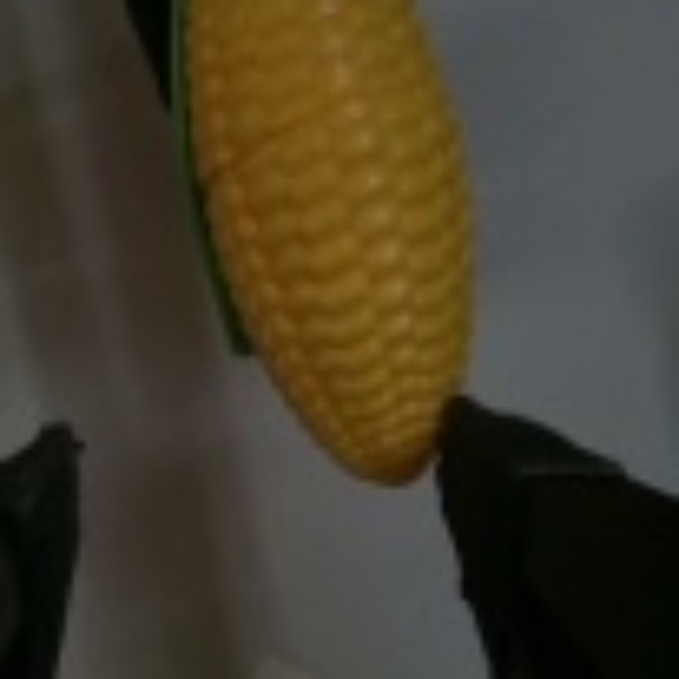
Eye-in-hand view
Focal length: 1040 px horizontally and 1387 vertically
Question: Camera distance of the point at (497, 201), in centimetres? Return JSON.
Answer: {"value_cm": 27}

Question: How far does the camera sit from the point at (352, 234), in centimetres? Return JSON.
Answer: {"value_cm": 14}

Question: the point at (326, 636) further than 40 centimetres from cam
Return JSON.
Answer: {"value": false}

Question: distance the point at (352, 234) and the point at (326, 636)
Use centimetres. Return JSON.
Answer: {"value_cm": 12}

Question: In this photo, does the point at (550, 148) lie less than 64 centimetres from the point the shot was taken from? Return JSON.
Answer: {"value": true}

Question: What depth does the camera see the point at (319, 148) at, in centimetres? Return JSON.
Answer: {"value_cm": 14}

